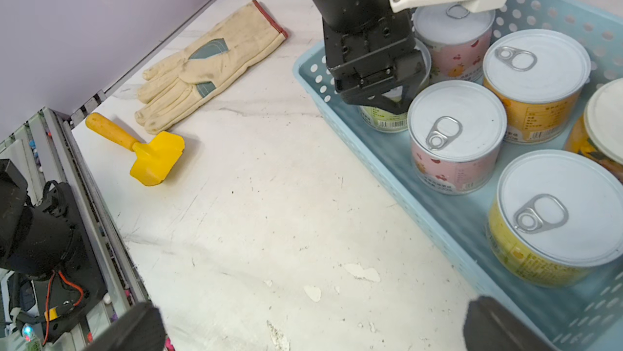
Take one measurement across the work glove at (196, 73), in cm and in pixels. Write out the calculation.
Actual size ≈ 24.8 cm
Opposite edges: (136, 113), (275, 22)
Apparent size = √((275 - 136)² + (113 - 22)²) = 166 px
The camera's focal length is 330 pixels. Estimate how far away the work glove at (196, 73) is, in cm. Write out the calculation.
Depth = focal length · actual size / apparent size = 330 · 24.8 / 166 = 49.3 cm
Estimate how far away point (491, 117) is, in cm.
26.3
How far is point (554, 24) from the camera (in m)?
0.290
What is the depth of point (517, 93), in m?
0.267
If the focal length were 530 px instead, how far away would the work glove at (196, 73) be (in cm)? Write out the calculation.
Depth = focal length · actual size / apparent size = 530 · 24.8 / 166 = 79.2 cm
